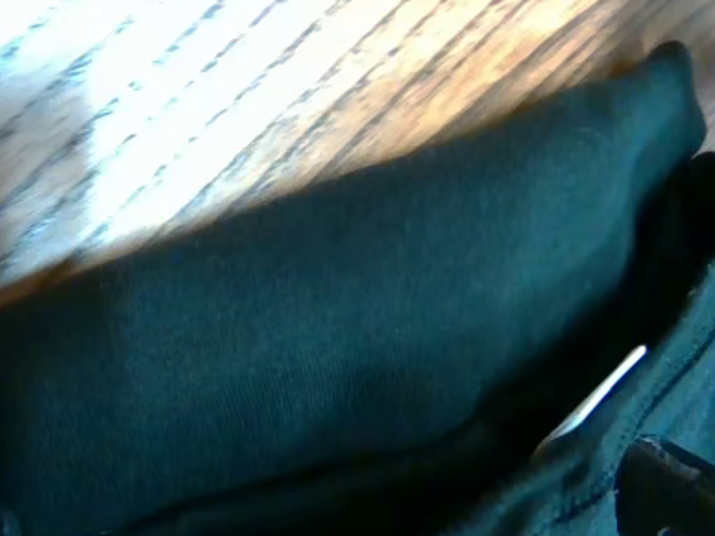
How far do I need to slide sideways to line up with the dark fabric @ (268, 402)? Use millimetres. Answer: Left by 11 mm.
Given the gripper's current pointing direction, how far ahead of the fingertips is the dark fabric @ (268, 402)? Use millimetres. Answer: Approx. 11 mm.
